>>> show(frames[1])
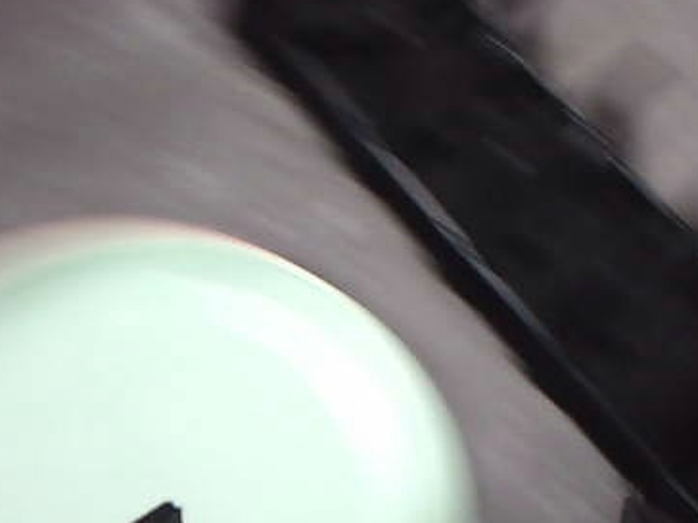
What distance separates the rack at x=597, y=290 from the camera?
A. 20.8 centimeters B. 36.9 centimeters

B.

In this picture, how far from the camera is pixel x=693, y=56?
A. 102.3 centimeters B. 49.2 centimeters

B.

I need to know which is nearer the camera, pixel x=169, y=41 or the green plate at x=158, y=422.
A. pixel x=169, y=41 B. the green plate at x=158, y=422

B.

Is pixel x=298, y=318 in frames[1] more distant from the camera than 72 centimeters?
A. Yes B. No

B.

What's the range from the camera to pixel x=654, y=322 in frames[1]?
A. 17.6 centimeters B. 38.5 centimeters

B.

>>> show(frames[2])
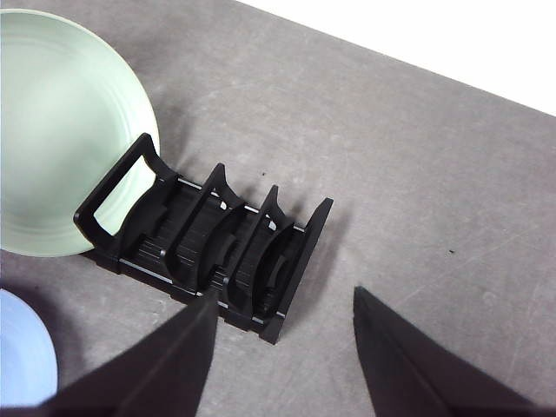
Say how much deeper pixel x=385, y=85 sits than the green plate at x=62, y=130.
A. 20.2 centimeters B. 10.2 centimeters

A.

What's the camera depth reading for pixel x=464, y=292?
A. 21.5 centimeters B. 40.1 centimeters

B.

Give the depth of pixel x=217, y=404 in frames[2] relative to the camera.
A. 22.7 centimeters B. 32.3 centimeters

B.

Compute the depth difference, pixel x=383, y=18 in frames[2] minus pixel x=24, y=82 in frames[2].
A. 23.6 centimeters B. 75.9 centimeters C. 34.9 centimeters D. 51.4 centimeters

A.

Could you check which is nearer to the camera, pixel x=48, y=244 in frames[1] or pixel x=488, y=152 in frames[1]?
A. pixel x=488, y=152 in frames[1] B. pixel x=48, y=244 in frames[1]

B.

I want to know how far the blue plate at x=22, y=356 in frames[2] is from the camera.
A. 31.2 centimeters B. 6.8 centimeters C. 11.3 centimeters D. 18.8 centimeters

A.

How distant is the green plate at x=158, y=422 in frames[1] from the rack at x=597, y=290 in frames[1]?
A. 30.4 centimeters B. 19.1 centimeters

B.

